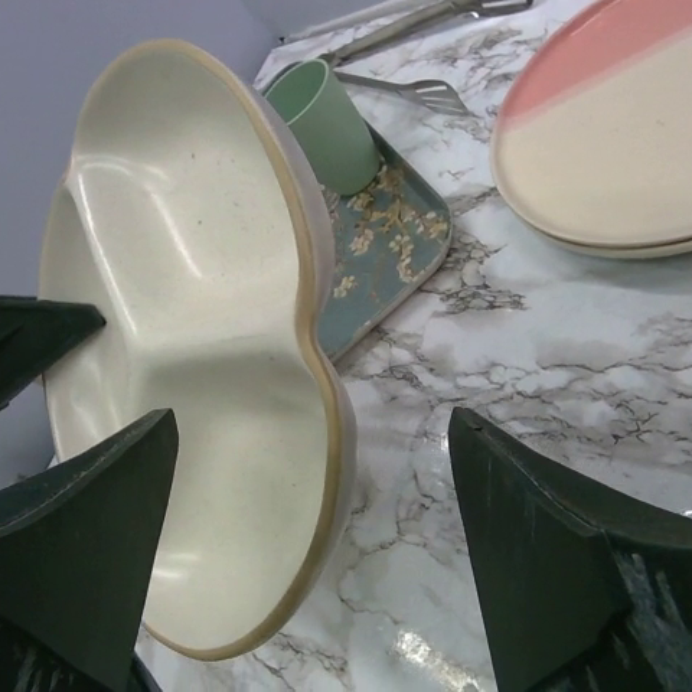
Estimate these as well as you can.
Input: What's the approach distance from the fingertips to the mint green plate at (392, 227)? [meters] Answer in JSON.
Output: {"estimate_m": 0.315}
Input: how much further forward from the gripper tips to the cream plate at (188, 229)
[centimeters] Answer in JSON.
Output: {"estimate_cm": 9.3}
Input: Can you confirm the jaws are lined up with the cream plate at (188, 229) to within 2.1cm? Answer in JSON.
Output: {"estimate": false}
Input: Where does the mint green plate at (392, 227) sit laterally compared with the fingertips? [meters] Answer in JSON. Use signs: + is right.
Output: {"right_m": 0.059}
